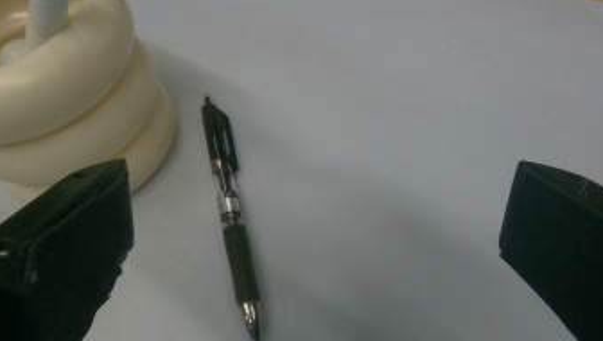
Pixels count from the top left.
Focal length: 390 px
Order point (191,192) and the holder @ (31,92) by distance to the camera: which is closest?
holder @ (31,92)

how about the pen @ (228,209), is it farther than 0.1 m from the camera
Yes.

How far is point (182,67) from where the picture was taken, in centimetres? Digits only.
27.0

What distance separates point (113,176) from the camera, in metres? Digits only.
0.077

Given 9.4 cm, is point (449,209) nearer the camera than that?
No.

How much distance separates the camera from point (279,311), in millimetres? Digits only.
182

